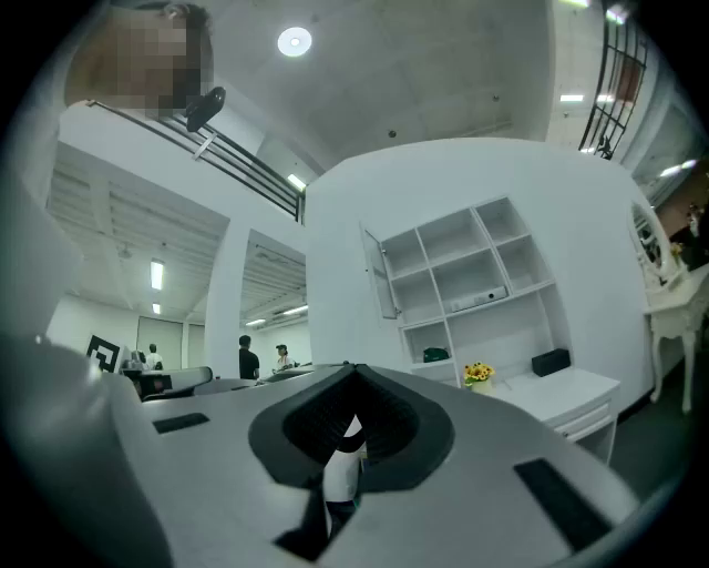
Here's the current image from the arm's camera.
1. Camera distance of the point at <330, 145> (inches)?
Around 147.8 in.
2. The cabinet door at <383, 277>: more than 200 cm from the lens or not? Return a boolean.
False
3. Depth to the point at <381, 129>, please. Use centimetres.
Around 331.7 cm.
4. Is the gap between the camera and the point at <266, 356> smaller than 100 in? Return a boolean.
False
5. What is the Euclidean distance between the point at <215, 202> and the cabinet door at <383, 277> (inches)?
Around 61.8 in.
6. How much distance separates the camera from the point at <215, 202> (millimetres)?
Around 1132 mm.
